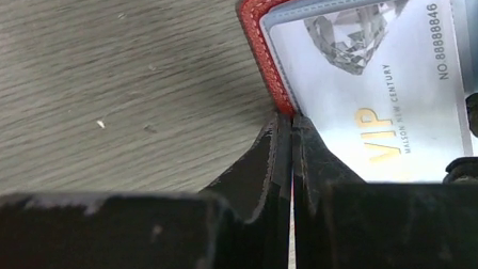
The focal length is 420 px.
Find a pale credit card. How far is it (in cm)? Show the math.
Position in the image: (370, 70)
Edges: (298, 110), (461, 82)
Span in pixels = sqrt((461 - 298)^2 + (110 - 82)^2) = 165 px
True span ≈ 5.4 cm
Depth = focal length * true span / span in pixels = 420 * 5.4 / 165 = 13.7 cm
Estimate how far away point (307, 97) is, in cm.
14.2
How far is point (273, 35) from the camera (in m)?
0.133
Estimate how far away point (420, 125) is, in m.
0.141
